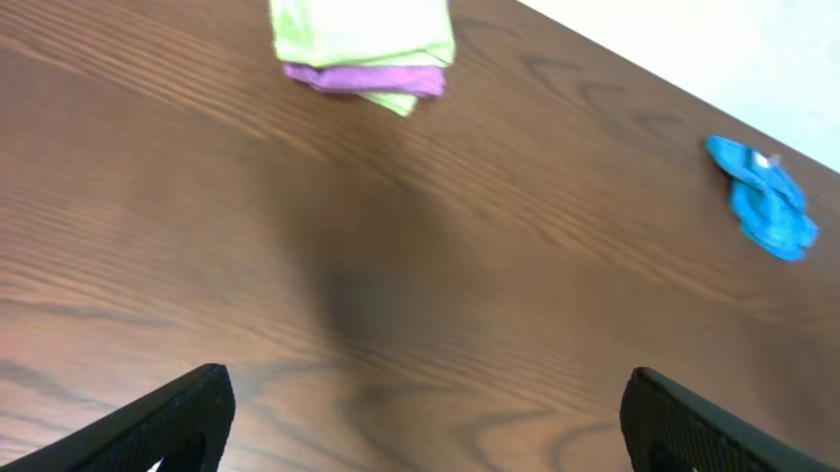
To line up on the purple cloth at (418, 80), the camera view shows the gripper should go up.
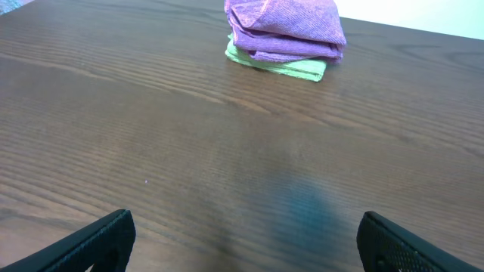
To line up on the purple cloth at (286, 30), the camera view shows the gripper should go up.
